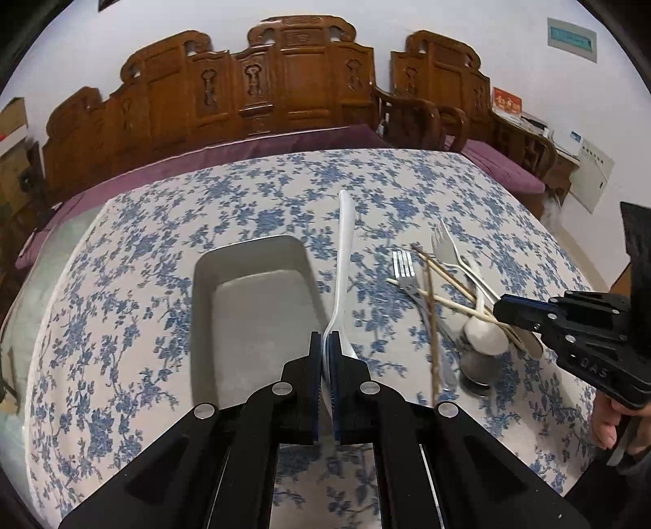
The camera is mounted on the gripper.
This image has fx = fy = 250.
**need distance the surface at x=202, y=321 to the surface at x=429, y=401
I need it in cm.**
23.7 cm

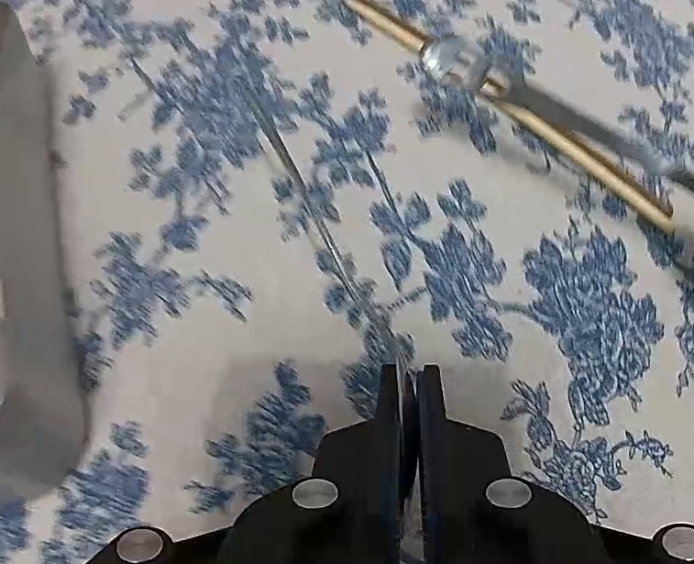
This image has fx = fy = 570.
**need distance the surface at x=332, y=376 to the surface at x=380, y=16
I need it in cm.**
18.0 cm

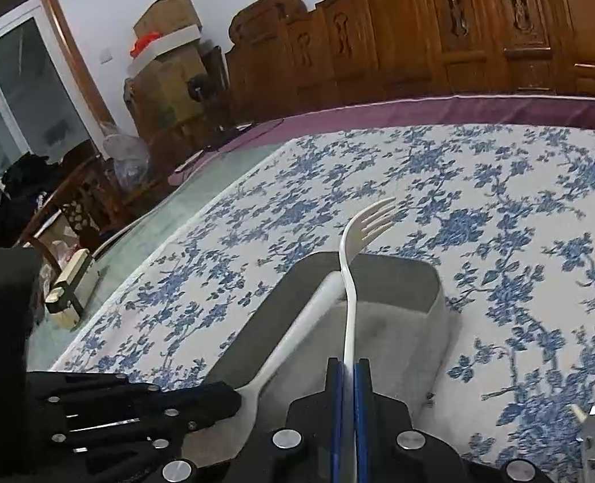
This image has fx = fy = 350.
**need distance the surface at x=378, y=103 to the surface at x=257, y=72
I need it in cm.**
77.8 cm

